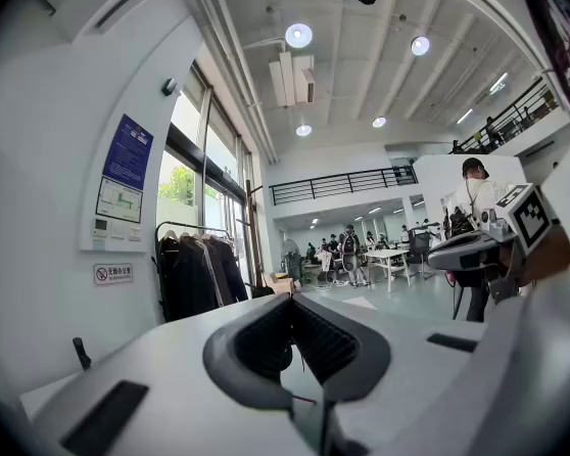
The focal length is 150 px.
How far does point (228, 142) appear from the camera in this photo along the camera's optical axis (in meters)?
3.31

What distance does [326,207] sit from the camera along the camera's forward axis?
512.4 cm

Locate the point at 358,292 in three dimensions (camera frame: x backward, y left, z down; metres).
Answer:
(-2.964, -1.539, 1.388)

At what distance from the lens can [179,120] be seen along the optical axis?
1.50 metres

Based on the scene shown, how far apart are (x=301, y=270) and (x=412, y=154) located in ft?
21.16

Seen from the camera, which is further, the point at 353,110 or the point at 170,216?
the point at 353,110

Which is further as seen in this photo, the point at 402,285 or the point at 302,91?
the point at 302,91

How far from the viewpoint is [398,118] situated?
4.56 m

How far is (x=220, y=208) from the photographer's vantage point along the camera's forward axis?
252.1 cm

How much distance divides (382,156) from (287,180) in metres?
3.88

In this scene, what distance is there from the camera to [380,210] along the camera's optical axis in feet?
17.77

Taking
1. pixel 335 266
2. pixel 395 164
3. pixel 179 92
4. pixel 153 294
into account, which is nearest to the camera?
pixel 153 294

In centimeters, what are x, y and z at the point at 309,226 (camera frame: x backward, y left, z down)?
(-595.8, -93.9, -5.7)

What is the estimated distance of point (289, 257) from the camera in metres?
4.10

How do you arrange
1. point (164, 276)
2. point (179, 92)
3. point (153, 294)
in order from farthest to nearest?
point (179, 92) → point (164, 276) → point (153, 294)

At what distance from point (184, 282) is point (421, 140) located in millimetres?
8389

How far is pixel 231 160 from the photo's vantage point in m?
3.39

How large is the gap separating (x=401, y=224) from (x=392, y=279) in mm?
3319

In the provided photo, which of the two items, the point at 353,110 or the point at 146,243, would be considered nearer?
the point at 146,243

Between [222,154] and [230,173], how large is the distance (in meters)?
0.51

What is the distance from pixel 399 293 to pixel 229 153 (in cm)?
463.7

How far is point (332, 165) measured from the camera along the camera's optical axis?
16.973ft

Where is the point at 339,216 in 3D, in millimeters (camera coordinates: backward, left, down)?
(-5547, -2044, -431)
